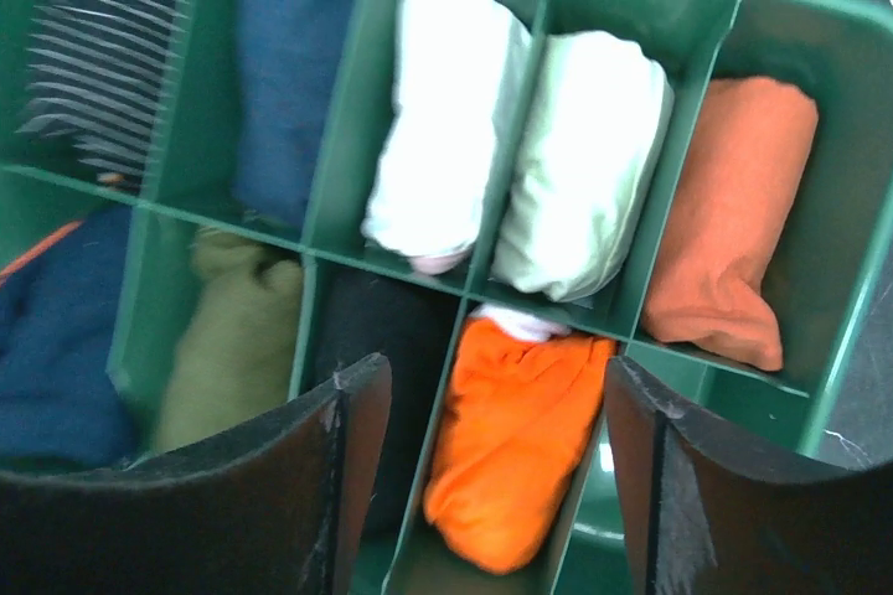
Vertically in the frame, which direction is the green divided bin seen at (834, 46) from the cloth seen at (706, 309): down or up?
up
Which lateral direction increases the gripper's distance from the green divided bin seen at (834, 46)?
left
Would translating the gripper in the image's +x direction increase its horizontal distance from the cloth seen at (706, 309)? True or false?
false
